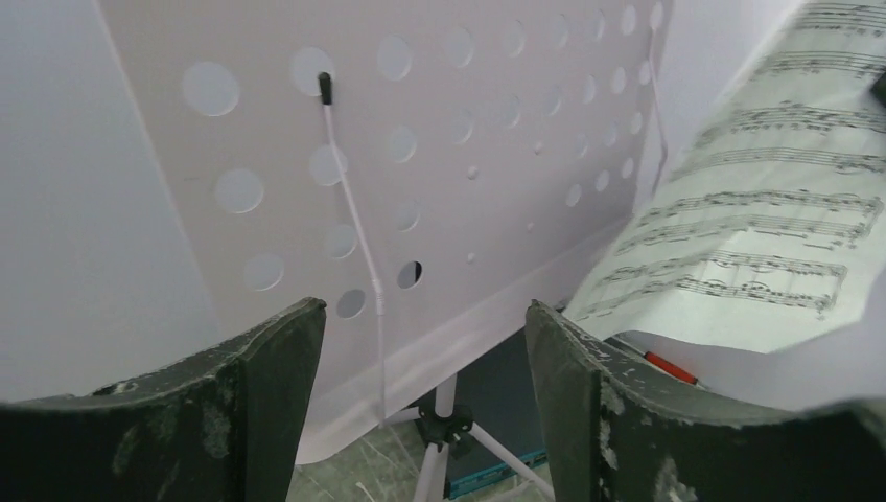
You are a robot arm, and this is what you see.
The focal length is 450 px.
Which way, left or right, should you tell someone standing in front of the camera and facing it to turn so the sheet-music page at pixel (743, 264) is straight ahead?
left
Cropping away the half of the image with the sheet-music page at pixel (743, 264), which half would be kept, right or left?
left
